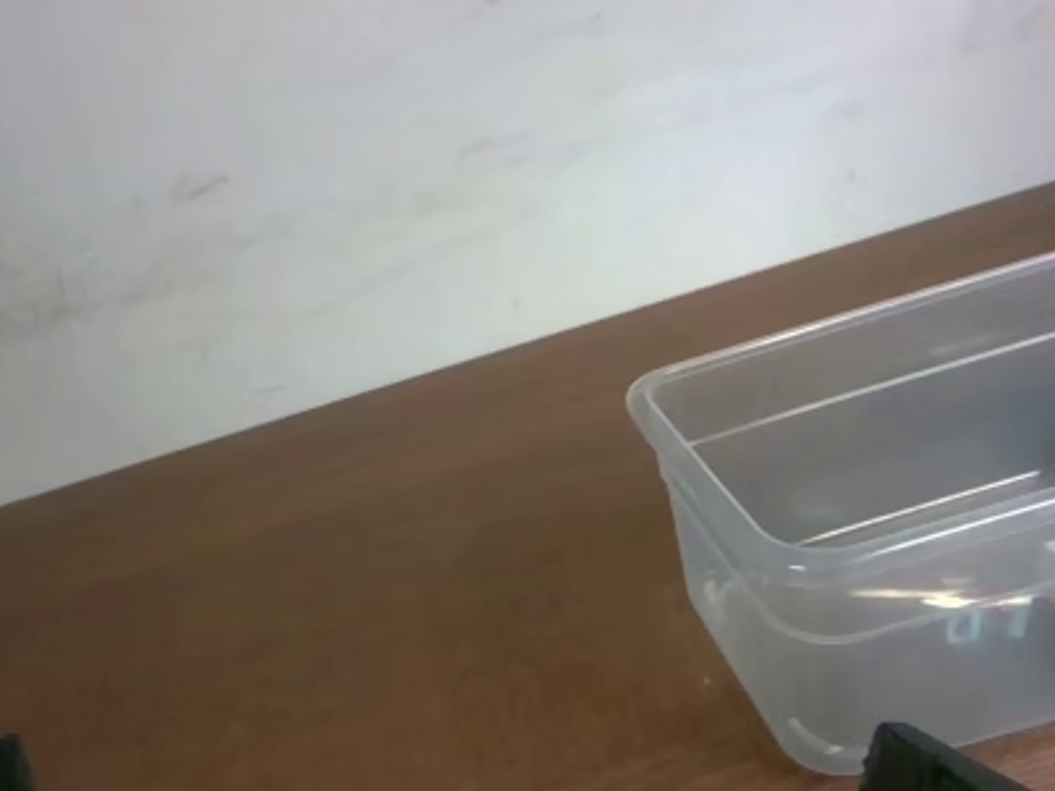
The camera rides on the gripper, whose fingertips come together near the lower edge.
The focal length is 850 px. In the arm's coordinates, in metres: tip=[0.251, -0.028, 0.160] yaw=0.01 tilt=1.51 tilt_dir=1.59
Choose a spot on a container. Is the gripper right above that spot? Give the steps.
Container: pixel (891, 443)
Going straight down, the gripper lands: below the picture
Gap right in the picture ~ 0.155 m
Gap up in the picture ~ 0.242 m
Picture right, in the arm's axes = (cos(yaw), sin(yaw)) = (cos(0.01), sin(0.01)) = (1.000, 0.010)
Picture up, in the arm's axes = (-sin(yaw), cos(yaw)) = (-0.010, 1.000)
Move = gap right * picture right + gap up * picture up = 0.155 * (1.000, 0.010) + 0.242 * (-0.010, 1.000) = (0.153, 0.244) m
New position = tip + move = (0.251, -0.028) + (0.153, 0.244) = (0.404, 0.216) m
Distance to move = sqrt(0.153**2 + 0.244**2) = 0.288 m
Lined up (within 0.02 m)? 0.288 >= 0.02, so no
